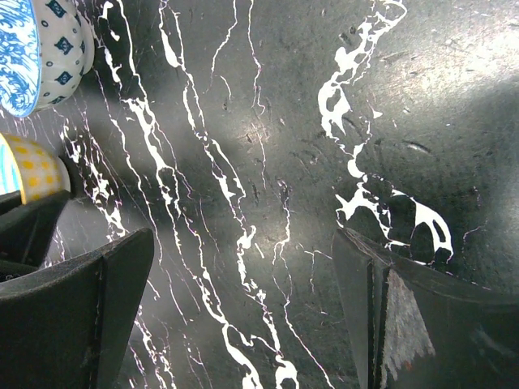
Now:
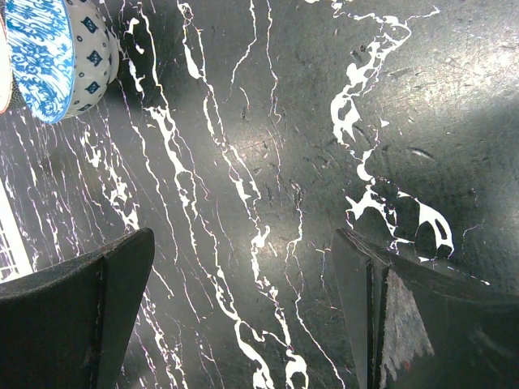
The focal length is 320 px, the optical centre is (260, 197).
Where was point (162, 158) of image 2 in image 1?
[143, 153]
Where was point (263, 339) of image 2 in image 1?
[251, 344]
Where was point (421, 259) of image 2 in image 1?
[417, 263]
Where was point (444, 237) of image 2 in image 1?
[443, 240]
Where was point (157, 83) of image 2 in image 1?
[135, 73]
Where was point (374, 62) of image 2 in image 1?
[365, 46]
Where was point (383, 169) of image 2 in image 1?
[376, 165]
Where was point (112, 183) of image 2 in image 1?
[93, 180]
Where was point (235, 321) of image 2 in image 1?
[223, 324]
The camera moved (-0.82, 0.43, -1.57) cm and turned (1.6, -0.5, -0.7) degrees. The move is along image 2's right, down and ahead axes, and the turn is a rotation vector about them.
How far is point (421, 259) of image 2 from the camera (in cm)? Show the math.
Match in image 1: (417, 263)
Lens distortion: small
Corrected for the turn = (417, 263) rotated by (-1.6, 0.5, 0.7) degrees = (421, 275)
Disparity in y = 275 − 259 = 16 px
Pixels from centre = 275 − 197 = 78 px
Depth = (focal length × move down − pixels from centre × move ahead) / disparity = (320 × 0.43 − 78 × (-1.57)) / 16 = (137.6 − (-122.46)) / 16 = 260.06 / 16 = 16.3 cm
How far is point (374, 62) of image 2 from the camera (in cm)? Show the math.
Match in image 1: (365, 46)
Lens distortion: small
Corrected for the turn = (365, 46) rotated by (-1.6, 0.5, 0.7) degrees = (369, 58)
Disparity in x = 369 − 374 = -5 px, too small to triangulate
Depth by eye ≈ 16.2 cm
